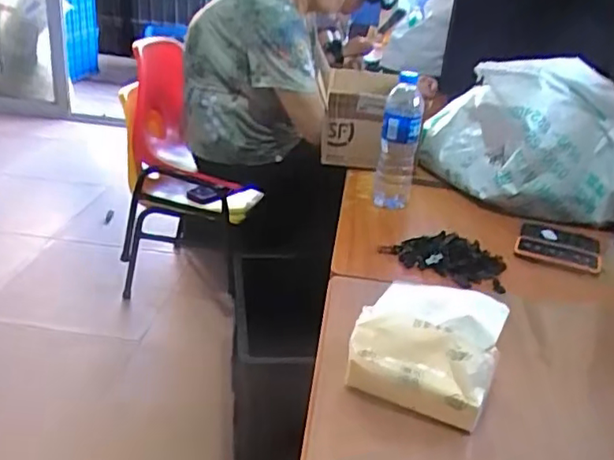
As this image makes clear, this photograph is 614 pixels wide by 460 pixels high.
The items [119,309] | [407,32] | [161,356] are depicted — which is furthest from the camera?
[407,32]

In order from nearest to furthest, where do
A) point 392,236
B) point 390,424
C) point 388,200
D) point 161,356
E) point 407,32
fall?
point 390,424 → point 392,236 → point 388,200 → point 161,356 → point 407,32

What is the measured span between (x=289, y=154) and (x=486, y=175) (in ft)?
2.076

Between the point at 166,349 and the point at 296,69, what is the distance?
860mm

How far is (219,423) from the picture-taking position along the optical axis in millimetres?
1684

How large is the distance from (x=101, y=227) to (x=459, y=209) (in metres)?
1.603

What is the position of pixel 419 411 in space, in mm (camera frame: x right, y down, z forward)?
(109, 175, 573)

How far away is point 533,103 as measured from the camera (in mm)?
1123

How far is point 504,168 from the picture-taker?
3.730 feet

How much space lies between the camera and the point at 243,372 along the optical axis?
1172 millimetres

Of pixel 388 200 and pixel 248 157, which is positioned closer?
pixel 388 200

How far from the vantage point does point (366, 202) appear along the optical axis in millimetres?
1107

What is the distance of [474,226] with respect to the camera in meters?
1.100

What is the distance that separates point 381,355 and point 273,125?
1.167 m

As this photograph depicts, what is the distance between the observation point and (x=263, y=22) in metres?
1.574

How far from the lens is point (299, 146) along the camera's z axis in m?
1.645

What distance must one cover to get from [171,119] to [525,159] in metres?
1.059

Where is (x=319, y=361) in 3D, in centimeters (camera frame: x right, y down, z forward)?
(1.3, 13.8, 63.1)

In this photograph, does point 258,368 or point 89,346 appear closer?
point 258,368

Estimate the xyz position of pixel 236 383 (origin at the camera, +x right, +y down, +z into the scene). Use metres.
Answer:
(-0.137, 0.300, 1.180)

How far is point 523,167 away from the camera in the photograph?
3.635 ft

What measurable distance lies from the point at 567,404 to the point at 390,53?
2.360 m

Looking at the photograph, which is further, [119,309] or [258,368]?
[119,309]
